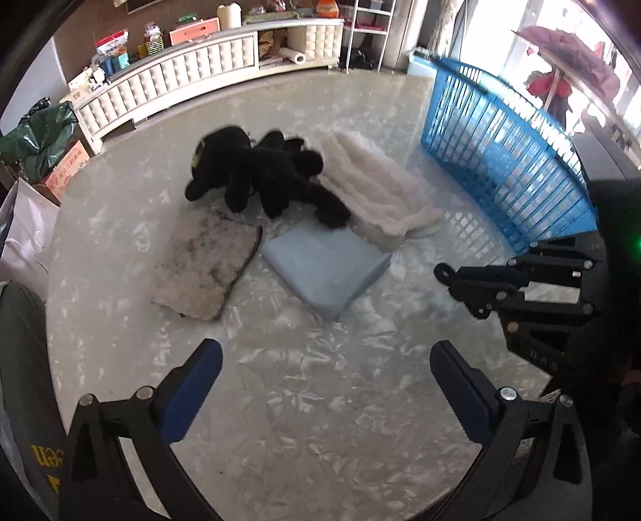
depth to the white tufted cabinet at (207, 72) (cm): 92.6
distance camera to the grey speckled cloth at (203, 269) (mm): 176
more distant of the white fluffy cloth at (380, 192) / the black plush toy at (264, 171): white fluffy cloth
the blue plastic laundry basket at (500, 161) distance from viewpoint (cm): 17.5
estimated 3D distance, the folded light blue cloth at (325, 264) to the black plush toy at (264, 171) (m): 0.089
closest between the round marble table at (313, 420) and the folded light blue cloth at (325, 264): round marble table
